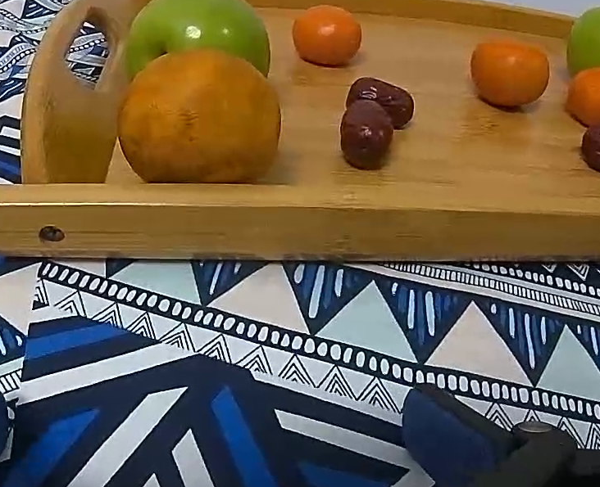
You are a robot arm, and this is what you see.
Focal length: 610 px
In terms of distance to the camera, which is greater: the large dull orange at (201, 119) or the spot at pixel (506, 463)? the large dull orange at (201, 119)
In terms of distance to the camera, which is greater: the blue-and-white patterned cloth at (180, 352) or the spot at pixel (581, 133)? the spot at pixel (581, 133)
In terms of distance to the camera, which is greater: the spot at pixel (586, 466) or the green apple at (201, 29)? the green apple at (201, 29)
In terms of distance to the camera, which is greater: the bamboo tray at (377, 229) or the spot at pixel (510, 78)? the spot at pixel (510, 78)
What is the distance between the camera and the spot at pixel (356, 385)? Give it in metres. 0.165 m
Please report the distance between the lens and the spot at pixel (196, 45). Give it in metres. 0.208 m
